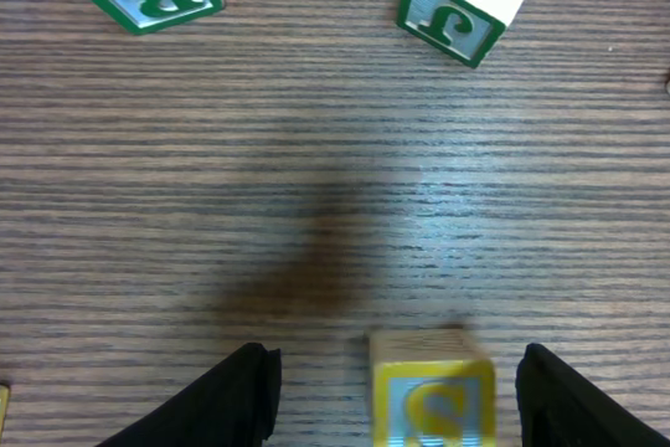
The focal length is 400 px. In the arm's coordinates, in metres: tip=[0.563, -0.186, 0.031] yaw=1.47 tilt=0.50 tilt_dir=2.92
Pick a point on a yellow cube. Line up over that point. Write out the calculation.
Yellow cube: at (432, 396)
Going straight down, the gripper lands at: (380, 367)
Offset right in the picture ~ 0.012 m
Offset up in the picture ~ -0.007 m
Picture right, in the arm's axes = (cos(yaw), sin(yaw)) = (cos(1.47), sin(1.47)) = (0.101, 0.995)
Picture up, in the arm's axes = (-sin(yaw), cos(yaw)) = (-0.995, 0.101)
Move = offset right * picture right + offset up * picture up = 0.012 * (0.101, 0.995) + (-0.007) * (-0.995, 0.101) = (0.008, 0.011) m
New position = tip + move = (0.563, -0.186) + (0.008, 0.011) = (0.571, -0.175) m
Distance to move = sqrt(0.008**2 + 0.011**2) = 0.014 m
Lined up to begin with (within 0.02 m)? 0.014 < 0.02, so yes
